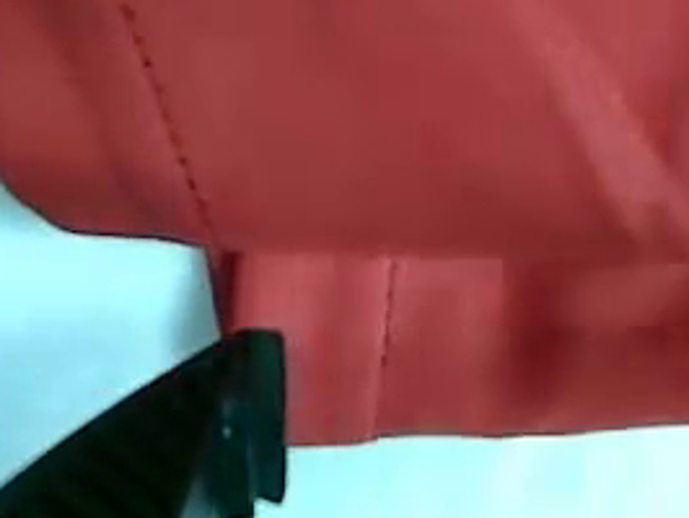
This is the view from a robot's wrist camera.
> How far away from the viewer does the spot at (79,506) sit?
(a) 101 millimeters
(b) 156 millimeters
(a)
> How long would a straight line from the spot at (376,270) to the spot at (79,506) be?
(a) 26 millimeters
(b) 51 millimeters
(c) 37 millimeters
(b)
> Depth reading at the spot at (68,483)?
(a) 104 millimeters
(b) 162 millimeters
(c) 66 millimeters
(d) 42 millimeters
(a)
> Measure the straight-line distance from the spot at (50,138) to the spot at (524,234).
(a) 15 millimeters
(b) 53 millimeters
(c) 28 millimeters
(d) 8 millimeters
(b)
> Distance of the spot at (524,234) from the lens?
(a) 215 millimeters
(b) 80 millimeters
(c) 131 millimeters
(c)
> What's the distance from my viewpoint to the spot at (205,296)?
(a) 97 millimeters
(b) 142 millimeters
(c) 210 millimeters
(d) 309 millimeters
(b)
> distance from camera to the spot at (182,314)?
(a) 143 millimeters
(b) 82 millimeters
(c) 47 millimeters
(d) 27 millimeters
(a)
